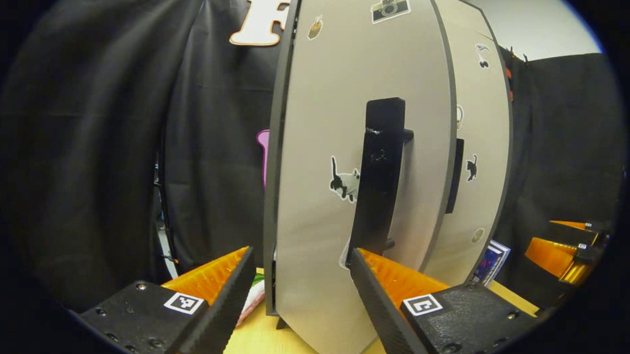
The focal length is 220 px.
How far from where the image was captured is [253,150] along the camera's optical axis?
70.6 cm

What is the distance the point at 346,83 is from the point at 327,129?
0.066 m

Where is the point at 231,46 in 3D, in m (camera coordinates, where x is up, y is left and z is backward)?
(0.522, 0.298, -0.588)

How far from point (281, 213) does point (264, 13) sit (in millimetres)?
769

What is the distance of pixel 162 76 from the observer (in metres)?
0.470

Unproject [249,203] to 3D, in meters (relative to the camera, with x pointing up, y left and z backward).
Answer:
(-0.113, 0.237, -0.752)

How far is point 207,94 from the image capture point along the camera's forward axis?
0.624 m

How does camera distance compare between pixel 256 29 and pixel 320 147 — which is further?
pixel 256 29

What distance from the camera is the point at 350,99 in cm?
21.1

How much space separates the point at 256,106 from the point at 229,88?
12.5 centimetres

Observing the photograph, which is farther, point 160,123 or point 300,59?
point 160,123

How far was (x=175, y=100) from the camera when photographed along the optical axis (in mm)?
564

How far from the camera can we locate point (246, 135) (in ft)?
2.260

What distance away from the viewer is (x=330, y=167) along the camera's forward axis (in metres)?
0.246

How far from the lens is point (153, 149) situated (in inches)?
20.75

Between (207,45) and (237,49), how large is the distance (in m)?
0.128

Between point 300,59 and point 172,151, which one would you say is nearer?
point 300,59

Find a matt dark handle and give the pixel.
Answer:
(379,174)
